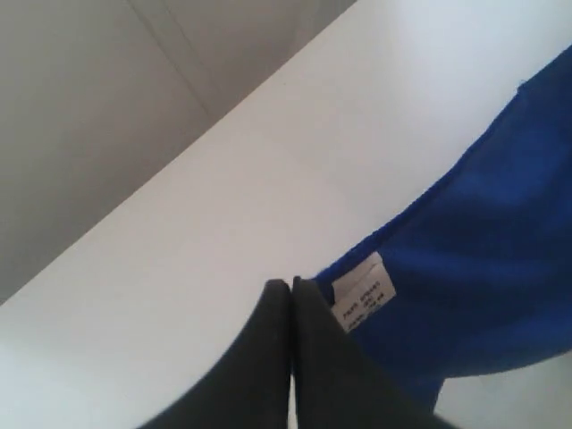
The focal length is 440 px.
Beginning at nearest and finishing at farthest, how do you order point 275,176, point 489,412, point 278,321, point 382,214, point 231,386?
point 231,386, point 278,321, point 489,412, point 382,214, point 275,176

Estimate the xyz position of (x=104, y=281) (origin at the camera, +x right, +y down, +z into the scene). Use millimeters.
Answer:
(-274, 131, 674)

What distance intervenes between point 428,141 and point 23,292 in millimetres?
670

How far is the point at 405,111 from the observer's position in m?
0.654

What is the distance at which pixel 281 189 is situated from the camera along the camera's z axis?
0.652 m

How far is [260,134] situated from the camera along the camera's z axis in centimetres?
73.4

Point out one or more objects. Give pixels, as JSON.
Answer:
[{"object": "small white tag", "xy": [360, 293]}]

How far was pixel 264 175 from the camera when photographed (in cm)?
68.0

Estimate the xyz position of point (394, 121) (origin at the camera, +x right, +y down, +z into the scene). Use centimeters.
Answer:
(16.2, -10.7, 64.9)

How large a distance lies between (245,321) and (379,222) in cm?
21.1

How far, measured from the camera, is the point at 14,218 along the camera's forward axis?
0.773 metres

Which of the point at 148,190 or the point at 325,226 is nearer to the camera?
the point at 325,226

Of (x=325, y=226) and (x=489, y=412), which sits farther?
(x=325, y=226)

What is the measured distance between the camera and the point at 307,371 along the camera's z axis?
7.6cm

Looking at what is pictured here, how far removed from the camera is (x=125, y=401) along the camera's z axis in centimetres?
55.3

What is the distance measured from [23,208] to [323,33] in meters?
0.624

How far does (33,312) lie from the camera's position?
687mm

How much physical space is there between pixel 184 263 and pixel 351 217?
25.1 centimetres
